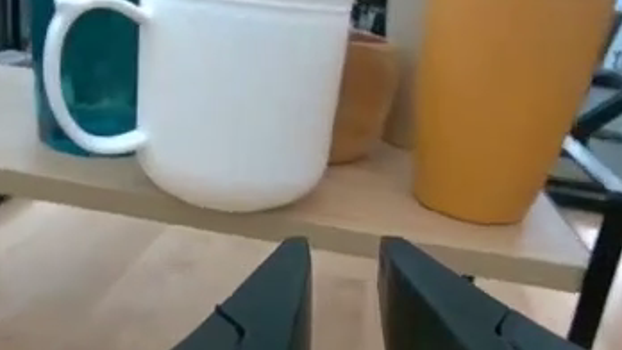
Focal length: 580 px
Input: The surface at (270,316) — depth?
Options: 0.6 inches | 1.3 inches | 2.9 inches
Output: 2.9 inches
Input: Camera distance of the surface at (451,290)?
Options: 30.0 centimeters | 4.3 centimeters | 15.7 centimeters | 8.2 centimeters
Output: 8.2 centimeters
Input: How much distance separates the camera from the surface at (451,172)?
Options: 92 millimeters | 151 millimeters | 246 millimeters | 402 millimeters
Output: 246 millimeters
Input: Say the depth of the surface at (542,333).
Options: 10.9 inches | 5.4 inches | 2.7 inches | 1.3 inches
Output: 2.7 inches
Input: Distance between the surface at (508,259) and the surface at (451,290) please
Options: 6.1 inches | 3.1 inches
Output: 6.1 inches
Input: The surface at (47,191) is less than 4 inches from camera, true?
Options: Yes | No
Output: No
